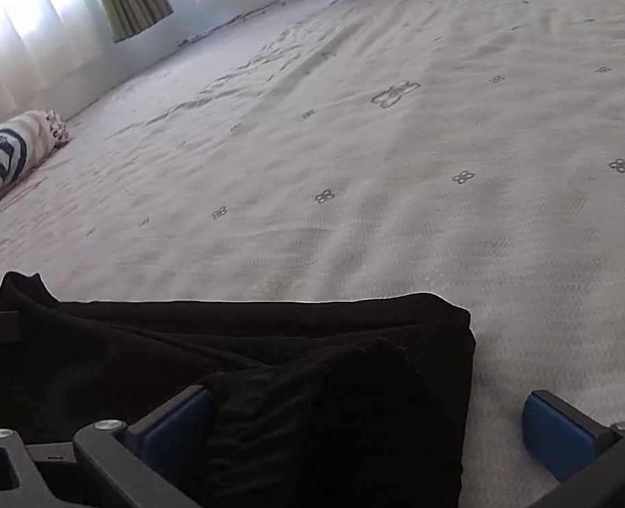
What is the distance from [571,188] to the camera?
0.222 meters

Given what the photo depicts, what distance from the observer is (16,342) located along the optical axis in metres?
0.236

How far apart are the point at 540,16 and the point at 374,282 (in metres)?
0.435

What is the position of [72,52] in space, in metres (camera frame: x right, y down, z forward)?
(-0.885, -0.728, 1.602)

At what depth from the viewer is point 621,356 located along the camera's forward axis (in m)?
0.141

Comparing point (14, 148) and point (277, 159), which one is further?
point (14, 148)

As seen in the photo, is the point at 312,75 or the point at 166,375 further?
the point at 312,75

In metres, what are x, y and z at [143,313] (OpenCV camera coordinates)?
(-0.090, 0.031, 0.257)

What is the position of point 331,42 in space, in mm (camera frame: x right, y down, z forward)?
(23, -312, 708)

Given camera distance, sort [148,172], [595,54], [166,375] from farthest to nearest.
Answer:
[148,172], [595,54], [166,375]

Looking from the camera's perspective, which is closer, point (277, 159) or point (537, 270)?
point (537, 270)

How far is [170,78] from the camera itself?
115.7 centimetres

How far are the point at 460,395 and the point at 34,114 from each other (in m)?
1.248

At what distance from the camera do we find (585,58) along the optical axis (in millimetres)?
345

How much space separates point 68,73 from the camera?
1598 mm

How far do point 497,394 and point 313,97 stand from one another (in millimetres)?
404

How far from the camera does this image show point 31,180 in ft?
3.019

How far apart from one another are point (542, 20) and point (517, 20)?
0.108 feet

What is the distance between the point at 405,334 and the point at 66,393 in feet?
0.510

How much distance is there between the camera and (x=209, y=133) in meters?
0.542

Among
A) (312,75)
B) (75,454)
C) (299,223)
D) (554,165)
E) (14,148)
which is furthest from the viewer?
(14,148)

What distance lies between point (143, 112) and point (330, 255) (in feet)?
2.527

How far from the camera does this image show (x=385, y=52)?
21.59 inches
